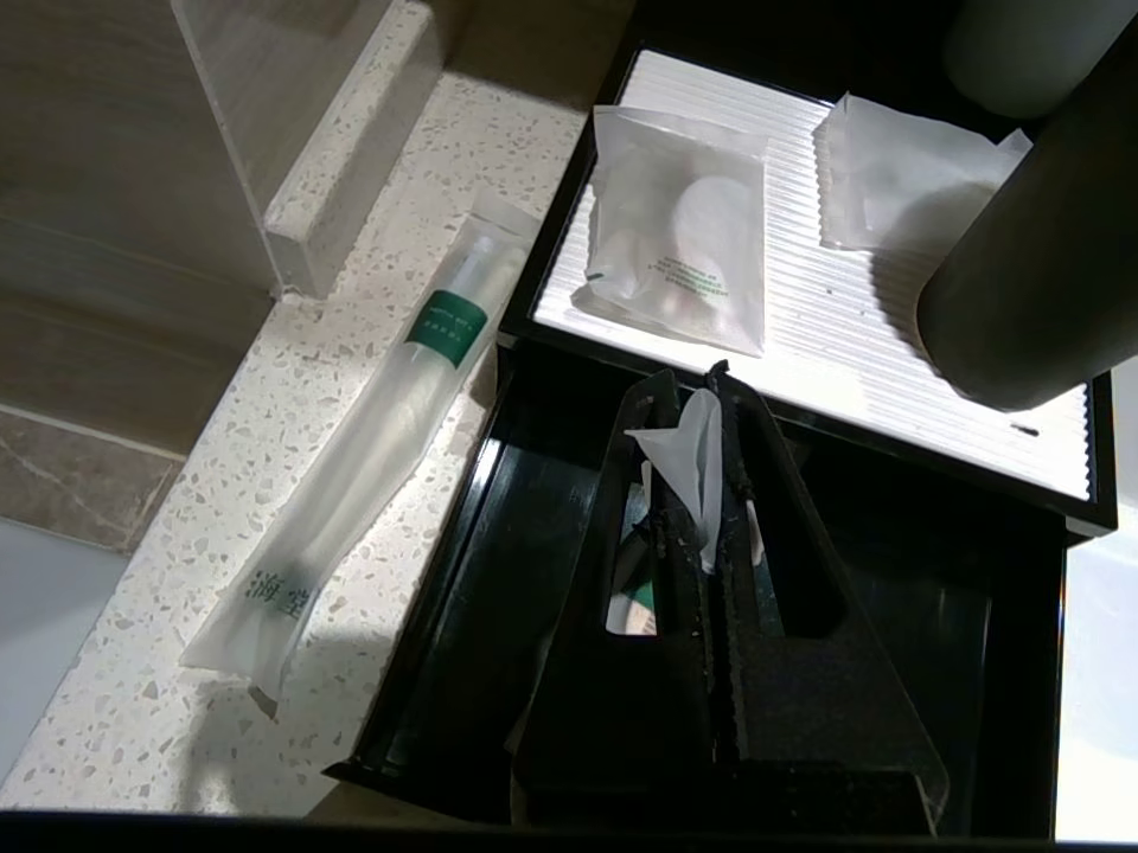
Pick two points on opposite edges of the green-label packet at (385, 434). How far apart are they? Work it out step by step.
Real size ≈ 21.2 cm
Opposite edges: (232, 672), (527, 216)
Size in pixels = sqrt((527 - 232)^2 + (672 - 216)^2) = 543 px
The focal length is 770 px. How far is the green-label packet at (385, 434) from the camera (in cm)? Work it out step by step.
Distance from the camera = focal length * real size / size in pixels = 770 * 21.2 / 543 = 30.1 cm
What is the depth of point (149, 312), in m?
0.356
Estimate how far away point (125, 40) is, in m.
0.208
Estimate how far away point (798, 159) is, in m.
0.305
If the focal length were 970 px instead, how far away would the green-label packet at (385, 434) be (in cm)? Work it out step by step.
Distance from the camera = focal length * real size / size in pixels = 970 * 21.2 / 543 = 37.9 cm
